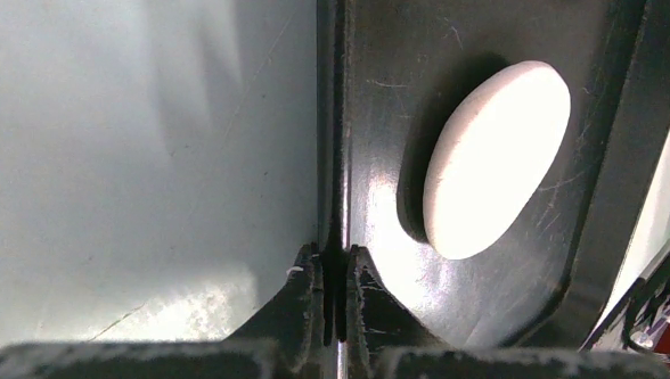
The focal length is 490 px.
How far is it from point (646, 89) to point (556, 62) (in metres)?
0.089

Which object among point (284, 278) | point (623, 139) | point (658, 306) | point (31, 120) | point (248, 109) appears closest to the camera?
point (31, 120)

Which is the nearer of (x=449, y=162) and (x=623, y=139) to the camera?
(x=449, y=162)

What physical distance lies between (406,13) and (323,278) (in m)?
0.079

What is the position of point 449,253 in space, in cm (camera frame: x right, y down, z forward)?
(4.4, 2.5, 18.8)

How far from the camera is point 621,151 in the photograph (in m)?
0.273

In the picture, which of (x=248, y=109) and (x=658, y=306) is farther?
(x=658, y=306)

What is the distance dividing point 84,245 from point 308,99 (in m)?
0.064

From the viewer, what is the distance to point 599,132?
263mm

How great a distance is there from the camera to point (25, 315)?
0.102 metres

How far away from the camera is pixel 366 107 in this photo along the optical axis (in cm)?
14.2

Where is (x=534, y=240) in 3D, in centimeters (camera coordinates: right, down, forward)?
(10.7, 2.7, 25.9)

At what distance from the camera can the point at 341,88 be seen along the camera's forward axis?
124 mm

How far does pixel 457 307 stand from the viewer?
22.8cm

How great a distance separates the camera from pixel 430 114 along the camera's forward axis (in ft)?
0.535

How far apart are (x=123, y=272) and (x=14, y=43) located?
0.053 meters

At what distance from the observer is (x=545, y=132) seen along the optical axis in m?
0.196

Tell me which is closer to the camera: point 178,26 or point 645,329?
point 178,26

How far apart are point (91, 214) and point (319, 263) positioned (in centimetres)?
5.4

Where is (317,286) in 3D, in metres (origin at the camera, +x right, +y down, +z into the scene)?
(-0.004, 0.021, 0.108)

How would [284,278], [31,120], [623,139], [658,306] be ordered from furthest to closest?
[658,306]
[623,139]
[284,278]
[31,120]

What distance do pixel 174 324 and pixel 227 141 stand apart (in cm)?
5.0

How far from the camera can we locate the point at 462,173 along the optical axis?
0.562ft
